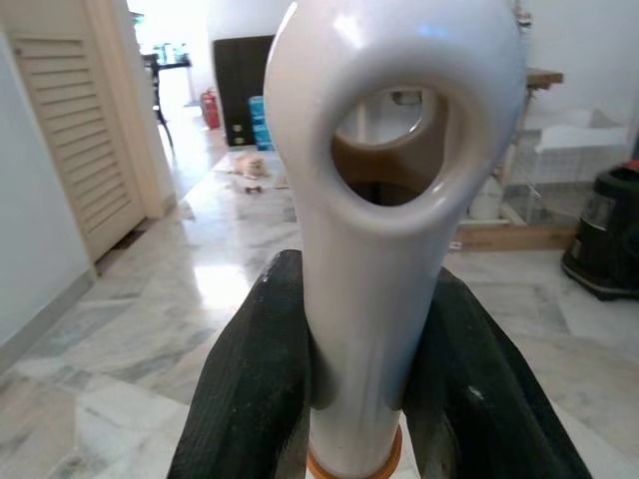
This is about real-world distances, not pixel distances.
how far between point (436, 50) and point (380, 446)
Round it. Around 3 inches.
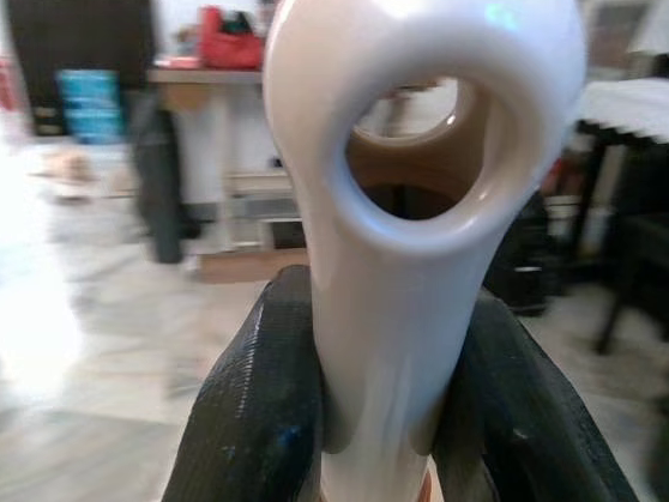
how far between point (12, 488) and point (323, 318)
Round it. Around 45 inches.
